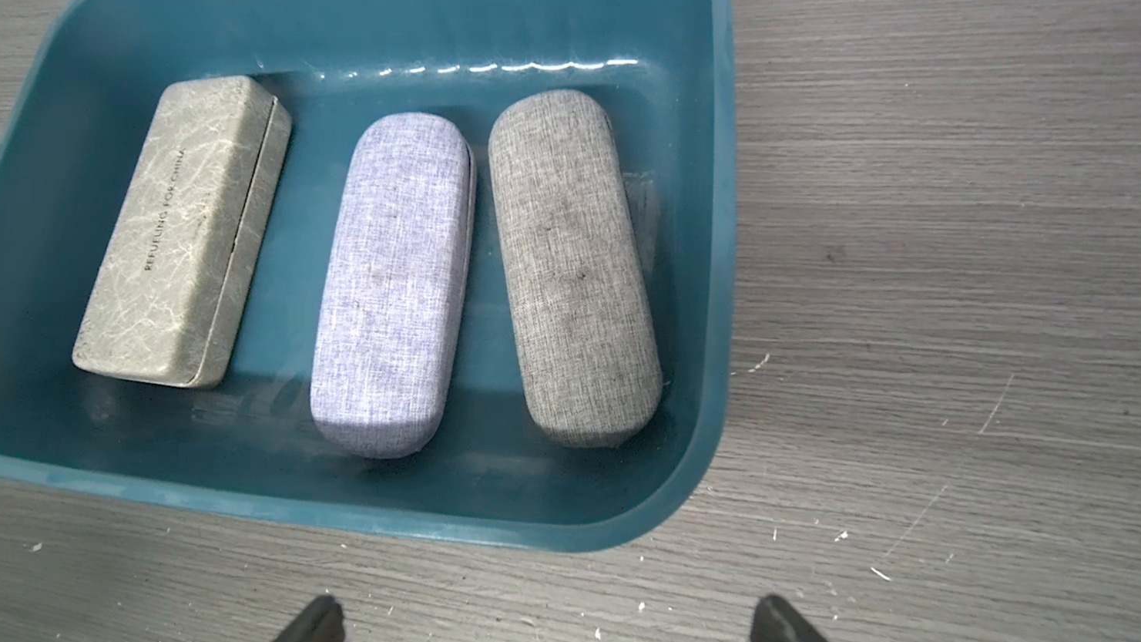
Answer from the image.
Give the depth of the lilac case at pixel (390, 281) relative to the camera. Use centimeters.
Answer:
22.9 centimeters.
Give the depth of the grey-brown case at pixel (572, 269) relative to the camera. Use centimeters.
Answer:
21.2 centimeters.
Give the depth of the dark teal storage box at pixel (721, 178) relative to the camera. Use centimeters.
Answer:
17.8 centimeters.
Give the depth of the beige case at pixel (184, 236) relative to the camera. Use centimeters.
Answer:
25.0 centimeters.
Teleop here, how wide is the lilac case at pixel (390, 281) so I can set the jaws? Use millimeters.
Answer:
Looks like 61 millimeters.
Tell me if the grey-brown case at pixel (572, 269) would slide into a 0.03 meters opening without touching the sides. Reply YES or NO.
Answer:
NO
